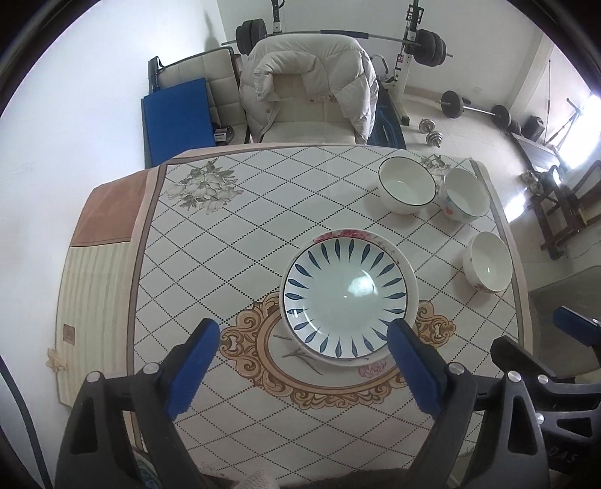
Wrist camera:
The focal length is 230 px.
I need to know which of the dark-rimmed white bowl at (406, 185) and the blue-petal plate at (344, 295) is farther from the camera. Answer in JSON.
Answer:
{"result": "dark-rimmed white bowl"}
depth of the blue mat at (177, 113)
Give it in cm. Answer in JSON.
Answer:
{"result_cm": 72.6}
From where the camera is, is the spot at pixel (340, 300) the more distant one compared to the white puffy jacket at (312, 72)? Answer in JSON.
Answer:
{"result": false}
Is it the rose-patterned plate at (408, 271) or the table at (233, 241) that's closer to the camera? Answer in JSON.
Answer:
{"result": "rose-patterned plate"}
